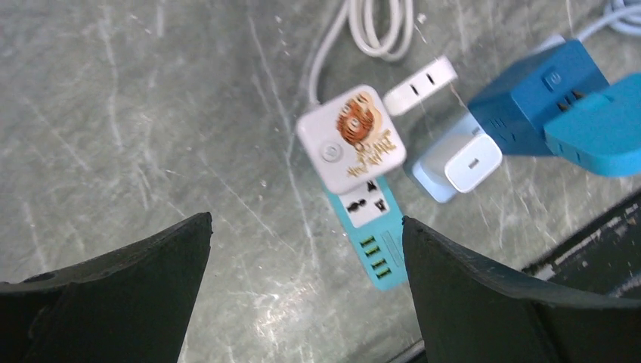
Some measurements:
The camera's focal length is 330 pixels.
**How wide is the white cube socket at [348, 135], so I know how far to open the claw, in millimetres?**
56 mm

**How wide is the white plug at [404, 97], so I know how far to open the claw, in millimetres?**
18 mm

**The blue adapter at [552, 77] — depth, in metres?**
0.214 m

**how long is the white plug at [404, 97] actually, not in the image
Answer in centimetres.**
5.1 cm

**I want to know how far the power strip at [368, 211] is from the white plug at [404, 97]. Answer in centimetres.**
10.1 cm

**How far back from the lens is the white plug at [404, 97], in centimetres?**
21.1 cm

